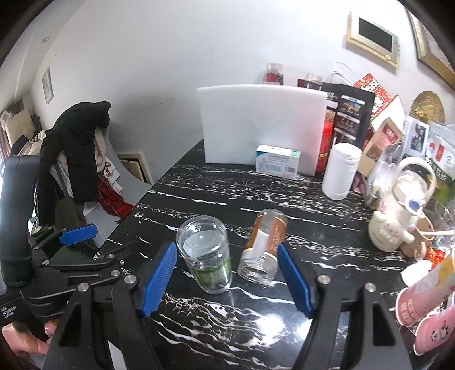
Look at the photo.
### Give me the depth of the small box. A rough figure will do. Don't use digits.
Forty-six centimetres

### Could you tell me whether the small box would fit into a gap 10 centimetres wide?
Yes

### Let me know the length of the small box. A rough figure will do. Don't use digits.
Twelve centimetres

### I'm wondering how far the green cup at <205, 256> is from the white jar at <341, 170>. A rough figure will do. Don't use digits.
Thirty-six centimetres

### What's the depth to the white board? A rough figure will do. Don't use digits.
Forty-five centimetres

### hey which is further back, the black marble table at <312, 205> or the brown cup at <263, 245>
The black marble table

